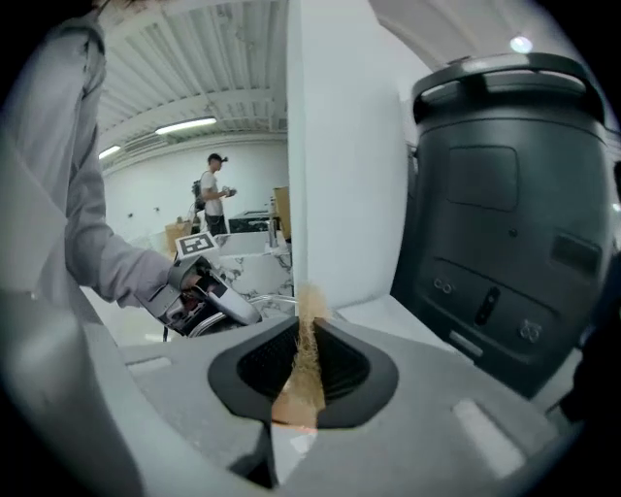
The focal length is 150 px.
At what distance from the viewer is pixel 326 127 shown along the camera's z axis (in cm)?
21.7

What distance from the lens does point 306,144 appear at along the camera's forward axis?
0.22 metres

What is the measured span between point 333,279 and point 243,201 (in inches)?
136.40

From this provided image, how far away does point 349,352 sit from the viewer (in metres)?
0.07

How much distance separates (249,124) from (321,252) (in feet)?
12.23

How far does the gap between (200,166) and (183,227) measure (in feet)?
4.89

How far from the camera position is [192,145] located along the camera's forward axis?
2.54m

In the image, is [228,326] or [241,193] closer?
[228,326]

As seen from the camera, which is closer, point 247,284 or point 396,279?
point 396,279

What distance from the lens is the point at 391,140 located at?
25.1 centimetres

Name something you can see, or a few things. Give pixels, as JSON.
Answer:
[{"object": "ribbed ceiling", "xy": [195, 58]}]

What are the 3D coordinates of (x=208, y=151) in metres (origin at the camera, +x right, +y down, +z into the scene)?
(-2.375, -2.198, 2.747)

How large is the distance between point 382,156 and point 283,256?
0.49 m

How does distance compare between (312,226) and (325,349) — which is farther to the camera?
(312,226)

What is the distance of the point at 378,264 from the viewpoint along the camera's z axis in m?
0.33

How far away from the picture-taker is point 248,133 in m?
2.81

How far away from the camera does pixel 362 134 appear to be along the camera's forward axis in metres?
0.23

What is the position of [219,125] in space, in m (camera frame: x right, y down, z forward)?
(-1.923, -2.587, 2.385)
